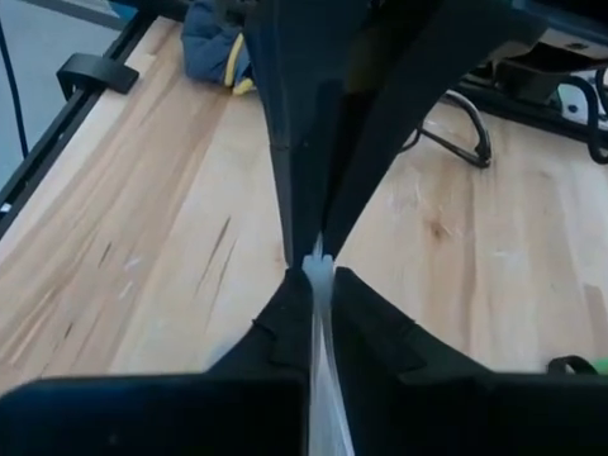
Between the spot at pixel 103,109 and the spot at pixel 485,25, which is nearer the lens? Use a full sentence. Looking at the spot at pixel 485,25 and the spot at pixel 103,109, the camera sits closer to the spot at pixel 485,25.
What's the range from the camera to the spot at pixel 297,185? Use a full sentence. The camera is separated from the spot at pixel 297,185 by 105 millimetres.
I want the depth gap: how far behind the spot at pixel 465,389 is the spot at pixel 145,103? Use a full sentence. From the camera, the spot at pixel 145,103 is more distant than the spot at pixel 465,389 by 283 millimetres.
Which is nearer to the camera, would you say: the spot at pixel 568,257 or the spot at pixel 8,245? Use a full sentence. Measured from the camera, the closer of the spot at pixel 568,257 and the spot at pixel 8,245 is the spot at pixel 8,245.
Distance from the spot at pixel 568,257 to the spot at pixel 145,103? Use a full sentence. A straight line from the spot at pixel 145,103 to the spot at pixel 568,257 would be 362 millimetres long.
What's the length of the vector from the spot at pixel 297,185 to the spot at pixel 465,389? Use a full sentence. The actual distance between the spot at pixel 297,185 and the spot at pixel 465,389 is close to 69 millimetres.
